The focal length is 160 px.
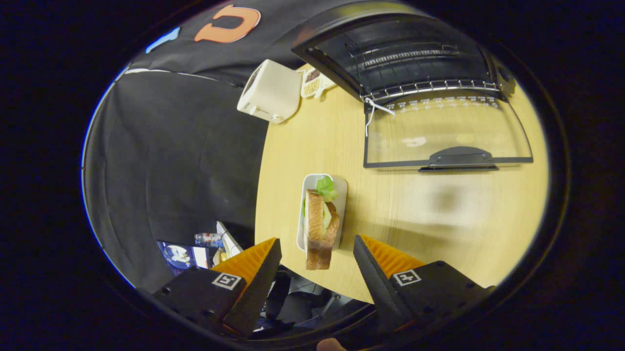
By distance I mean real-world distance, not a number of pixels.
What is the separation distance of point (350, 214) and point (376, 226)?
0.056 meters

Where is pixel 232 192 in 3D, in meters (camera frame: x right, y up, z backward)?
(-0.564, -0.117, -0.941)

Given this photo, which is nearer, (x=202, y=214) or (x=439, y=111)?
(x=439, y=111)

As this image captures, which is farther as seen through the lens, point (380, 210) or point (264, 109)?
point (264, 109)

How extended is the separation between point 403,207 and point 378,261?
0.470ft

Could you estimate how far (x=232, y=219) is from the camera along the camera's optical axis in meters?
0.981

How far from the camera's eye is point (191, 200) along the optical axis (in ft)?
2.438

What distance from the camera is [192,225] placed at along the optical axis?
767mm

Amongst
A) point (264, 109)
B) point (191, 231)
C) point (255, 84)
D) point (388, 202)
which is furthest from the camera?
point (191, 231)

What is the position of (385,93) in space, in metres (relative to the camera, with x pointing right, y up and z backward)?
(0.119, 0.167, -0.214)

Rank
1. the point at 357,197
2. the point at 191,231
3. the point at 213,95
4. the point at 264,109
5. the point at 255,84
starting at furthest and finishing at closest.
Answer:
1. the point at 191,231
2. the point at 213,95
3. the point at 264,109
4. the point at 255,84
5. the point at 357,197

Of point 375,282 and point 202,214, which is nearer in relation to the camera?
point 375,282

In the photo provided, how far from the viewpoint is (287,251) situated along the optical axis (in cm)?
37.0

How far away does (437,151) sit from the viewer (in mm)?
182

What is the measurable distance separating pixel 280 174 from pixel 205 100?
2.416 feet

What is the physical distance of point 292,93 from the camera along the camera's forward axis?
0.391m

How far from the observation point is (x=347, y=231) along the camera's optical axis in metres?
0.262

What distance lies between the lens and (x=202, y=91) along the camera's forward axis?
1.835 ft

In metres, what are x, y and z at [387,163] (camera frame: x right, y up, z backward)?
(0.107, 0.025, -0.219)

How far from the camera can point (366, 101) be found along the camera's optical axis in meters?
0.253

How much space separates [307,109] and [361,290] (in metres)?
0.523

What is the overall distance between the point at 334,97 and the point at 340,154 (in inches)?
7.20

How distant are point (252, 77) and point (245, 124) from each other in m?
0.518
